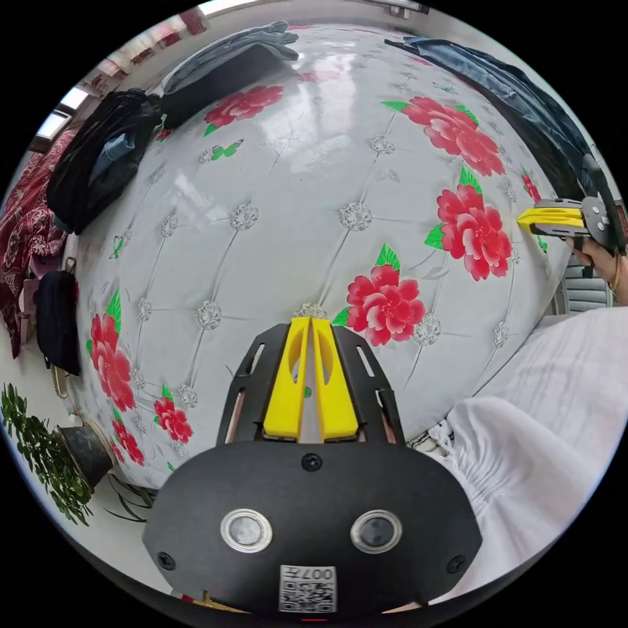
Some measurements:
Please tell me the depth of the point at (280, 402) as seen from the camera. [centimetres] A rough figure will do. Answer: Somewhere near 7 centimetres.
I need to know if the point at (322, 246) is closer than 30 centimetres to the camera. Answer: yes
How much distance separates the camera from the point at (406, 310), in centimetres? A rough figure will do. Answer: I'd say 15 centimetres.
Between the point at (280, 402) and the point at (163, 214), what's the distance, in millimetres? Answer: Roughly 263 millimetres.
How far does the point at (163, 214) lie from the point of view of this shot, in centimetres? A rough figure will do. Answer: It's 16 centimetres away.
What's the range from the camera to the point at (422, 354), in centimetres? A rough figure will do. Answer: Its depth is about 15 centimetres.
